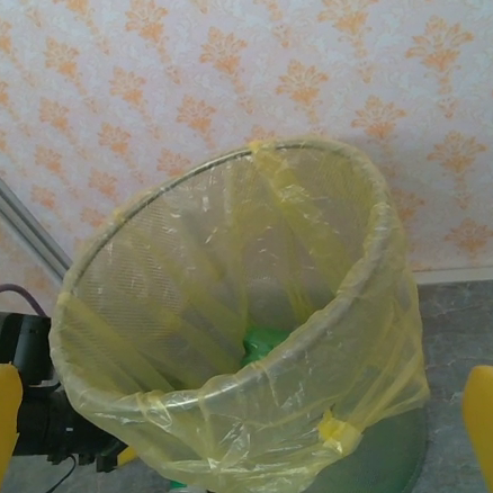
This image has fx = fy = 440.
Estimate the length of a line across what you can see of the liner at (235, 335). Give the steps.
Actual size ≈ 21.0 cm
Opposite edges: (79, 412), (405, 253)
Size in the image = √((405 - 79)² + (412 - 253)²) = 363 px
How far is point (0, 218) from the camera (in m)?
0.777
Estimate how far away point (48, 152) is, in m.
0.684
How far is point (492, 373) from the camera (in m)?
0.085
